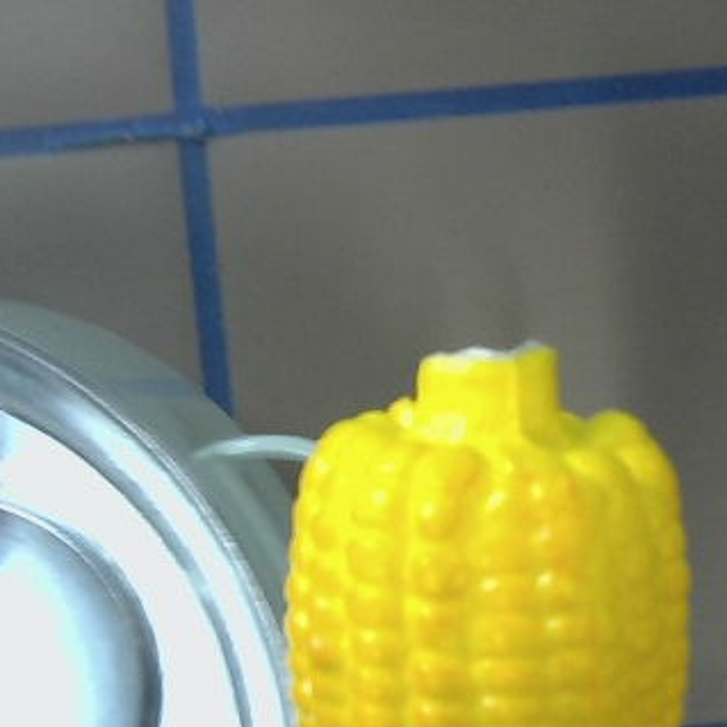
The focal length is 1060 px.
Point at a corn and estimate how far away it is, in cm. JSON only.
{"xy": [488, 577], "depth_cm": 11.9}
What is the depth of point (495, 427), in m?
0.126
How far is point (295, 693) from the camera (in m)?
0.140
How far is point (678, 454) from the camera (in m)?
0.385
